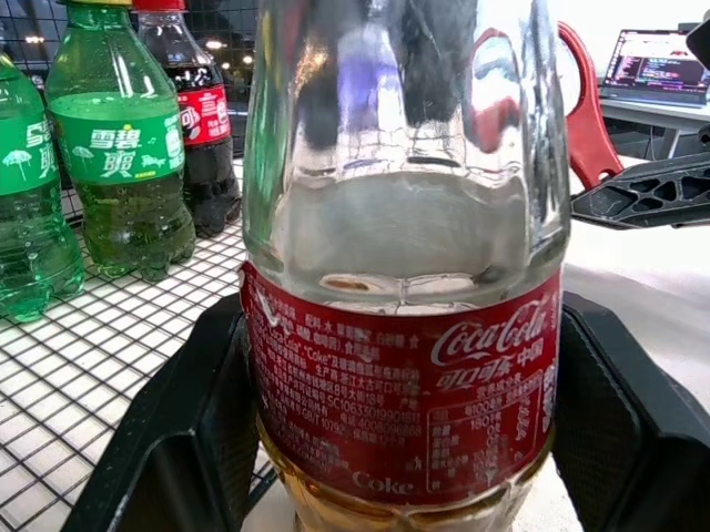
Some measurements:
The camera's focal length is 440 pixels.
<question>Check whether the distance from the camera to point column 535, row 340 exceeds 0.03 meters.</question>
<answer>yes</answer>
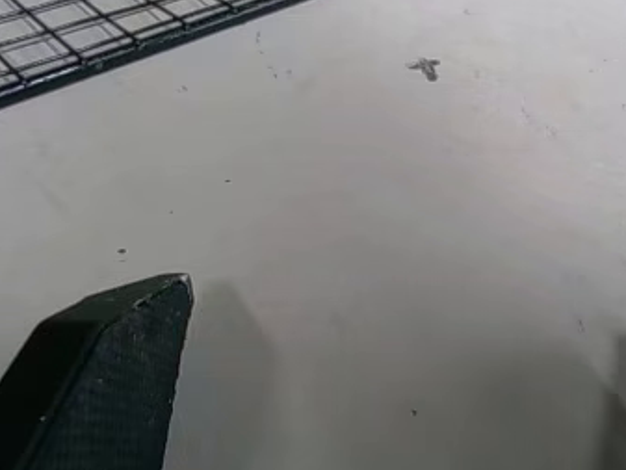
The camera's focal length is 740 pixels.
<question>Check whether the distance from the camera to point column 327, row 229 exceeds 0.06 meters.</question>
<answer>yes</answer>
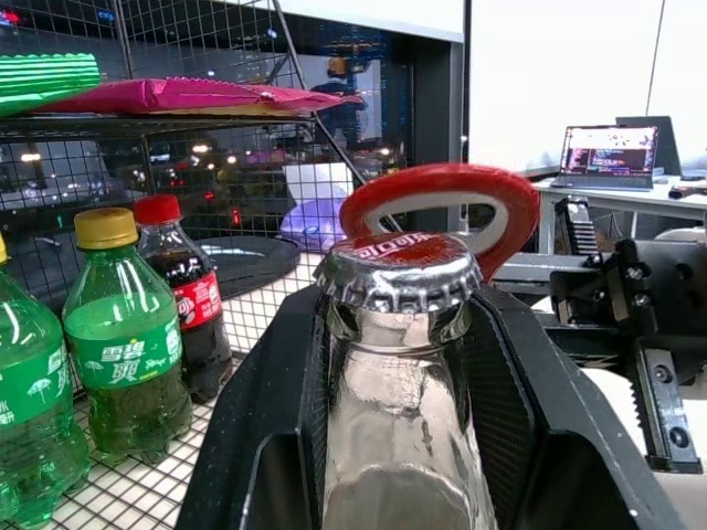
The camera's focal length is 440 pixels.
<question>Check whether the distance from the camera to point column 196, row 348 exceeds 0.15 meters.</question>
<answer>yes</answer>
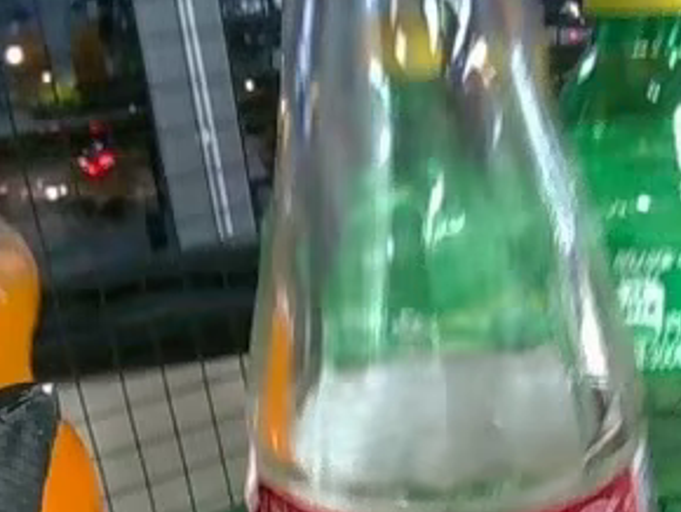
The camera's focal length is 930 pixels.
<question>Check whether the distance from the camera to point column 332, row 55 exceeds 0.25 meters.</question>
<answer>no</answer>
